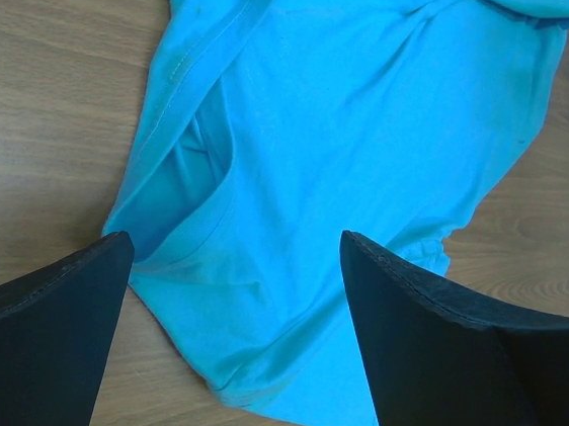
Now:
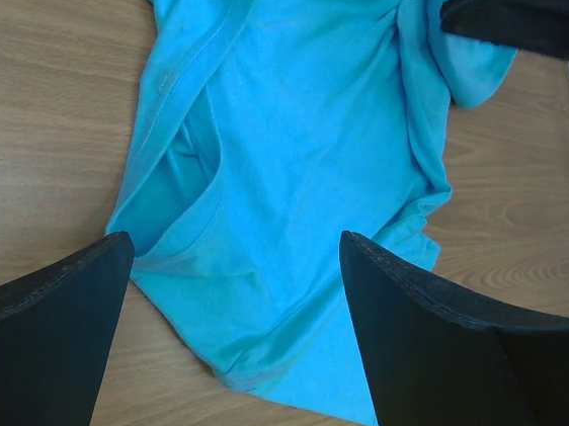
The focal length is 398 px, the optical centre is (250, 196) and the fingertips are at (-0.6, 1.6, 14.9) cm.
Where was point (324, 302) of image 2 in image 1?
[328, 315]
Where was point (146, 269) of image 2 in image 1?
[144, 273]
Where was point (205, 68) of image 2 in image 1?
[221, 57]
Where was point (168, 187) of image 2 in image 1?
[173, 185]
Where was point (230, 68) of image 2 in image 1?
[247, 58]
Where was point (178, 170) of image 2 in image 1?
[185, 166]
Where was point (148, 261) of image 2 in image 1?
[148, 266]
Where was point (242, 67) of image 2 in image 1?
[260, 58]
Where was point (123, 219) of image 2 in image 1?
[122, 217]
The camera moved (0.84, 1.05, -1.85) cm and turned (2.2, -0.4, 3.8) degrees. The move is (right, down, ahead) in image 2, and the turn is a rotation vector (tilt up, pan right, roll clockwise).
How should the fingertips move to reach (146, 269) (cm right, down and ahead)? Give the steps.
In image 1: (144, 273)
Lens distortion: small
Without the rotation = (144, 273) rotated by (-2.2, 0.4, -3.8) degrees = (152, 296)
Parallax in y = 296 - 269 = 27 px
Pixels from centre = 296 - 196 = 100 px
Depth = (focal length · move down - pixels from centre · move ahead) / parallax = (398 · 1.05 - 100 · (-1.85)) / 27 = (417.9 - (-185)) / 27 = 602.9 / 27 = 22.3 cm
Right of the camera = (x - centre x) · depth / focal length = (146 - 250) · 22.3 / 398 = -5.8 cm
Down from the camera = (y - centre y) · depth / focal length = (269 - 196) · 22.3 / 398 = 4.1 cm
Offset = (right, down, depth) - fingertips = (-5.8, 4.1, 22.3) - (-0.6, 1.6, 14.9) = (-5.2, 2.5, 7.4) cm
Between the fingers? no
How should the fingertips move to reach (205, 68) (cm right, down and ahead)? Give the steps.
In image 1: (221, 57)
Lens distortion: small
Without the rotation = (221, 57) rotated by (-2.2, 0.4, -3.8) degrees = (216, 76)
Parallax in x = 216 - 205 = 11 px
Pixels from centre = 216 - 250 = -34 px
Depth = (focal length · move right - pixels from centre · move ahead) / parallax = (398 · 0.84 - (-34) · (-1.85)) / 11 = (334.32 - 62.9) / 11 = 271.42 / 11 = 24.7 cm
Right of the camera = (x - centre x) · depth / focal length = (205 - 250) · 24.7 / 398 = -2.8 cm
Down from the camera = (y - centre y) · depth / focal length = (68 - 196) · 24.7 / 398 = -7.9 cm
Offset = (right, down, depth) - fingertips = (-2.8, -7.9, 24.7) - (-0.6, 1.6, 14.9) = (-2.2, -9.5, 9.8) cm
Between the fingers? no
